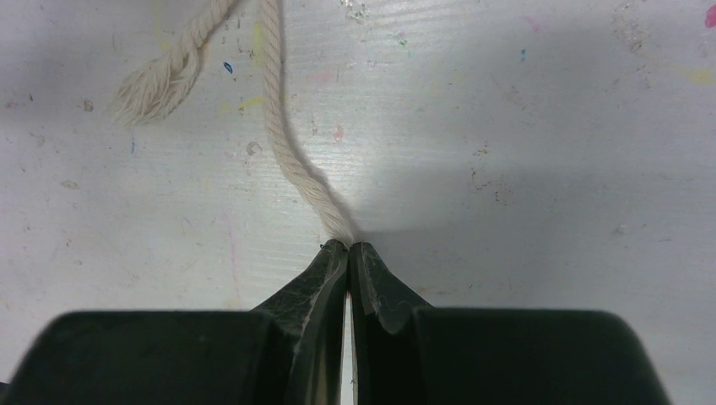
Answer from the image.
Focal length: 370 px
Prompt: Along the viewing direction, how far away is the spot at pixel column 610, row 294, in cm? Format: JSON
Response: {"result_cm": 13.3}

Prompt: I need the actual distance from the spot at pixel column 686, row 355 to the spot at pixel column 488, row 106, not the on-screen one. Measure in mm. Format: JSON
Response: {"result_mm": 120}

